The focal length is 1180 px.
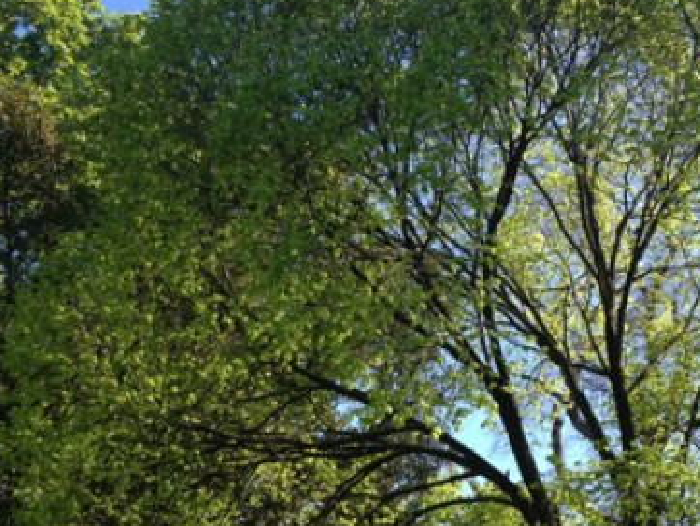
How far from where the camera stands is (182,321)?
1835 cm

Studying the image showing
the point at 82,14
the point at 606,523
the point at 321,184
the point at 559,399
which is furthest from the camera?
the point at 82,14

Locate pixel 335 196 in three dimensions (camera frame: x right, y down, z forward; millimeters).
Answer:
(-185, -905, 16413)

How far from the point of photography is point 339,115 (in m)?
15.7

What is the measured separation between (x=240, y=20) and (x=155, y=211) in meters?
3.02

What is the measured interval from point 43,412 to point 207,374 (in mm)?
2484

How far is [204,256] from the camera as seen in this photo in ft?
57.4

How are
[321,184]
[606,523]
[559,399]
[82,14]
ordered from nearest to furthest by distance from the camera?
[606,523], [321,184], [559,399], [82,14]

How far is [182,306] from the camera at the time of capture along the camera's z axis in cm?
1835

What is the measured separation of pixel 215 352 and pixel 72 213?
924 centimetres

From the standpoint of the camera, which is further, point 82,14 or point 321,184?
point 82,14

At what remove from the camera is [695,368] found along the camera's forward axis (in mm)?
19340

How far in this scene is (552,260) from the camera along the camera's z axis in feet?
67.2

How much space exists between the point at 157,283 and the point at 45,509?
12.3ft

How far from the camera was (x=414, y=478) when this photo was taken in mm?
24202

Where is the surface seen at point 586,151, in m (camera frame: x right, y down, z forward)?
(3.47, -1.63, 17.17)

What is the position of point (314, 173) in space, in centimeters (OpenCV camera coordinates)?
(-47, -122, 1644)

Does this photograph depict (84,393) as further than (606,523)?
Yes

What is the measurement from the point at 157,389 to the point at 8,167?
1028 cm

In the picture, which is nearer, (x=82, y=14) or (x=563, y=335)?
(x=563, y=335)

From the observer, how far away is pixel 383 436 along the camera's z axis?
18.5m

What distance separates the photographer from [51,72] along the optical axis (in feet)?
93.4

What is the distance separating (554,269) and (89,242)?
7582 mm
